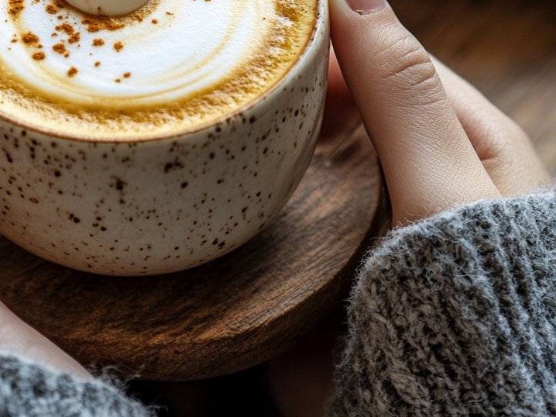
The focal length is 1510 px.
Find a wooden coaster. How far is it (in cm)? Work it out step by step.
Position in the image: (201, 294)
Edge pixels: (18, 314), (379, 231)
Apparent span = √((379 − 18)² + (314 − 231)²) = 370 px
Real span ≈ 10.1 cm
Distance from the camera = focal length × real span ÷ apparent span = 1510 × 10.1 ÷ 370 = 41.2 cm
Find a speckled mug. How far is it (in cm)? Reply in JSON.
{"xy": [131, 176], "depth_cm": 36.0}
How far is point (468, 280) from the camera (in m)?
0.379
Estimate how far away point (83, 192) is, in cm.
36.4
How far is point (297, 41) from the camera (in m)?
0.378
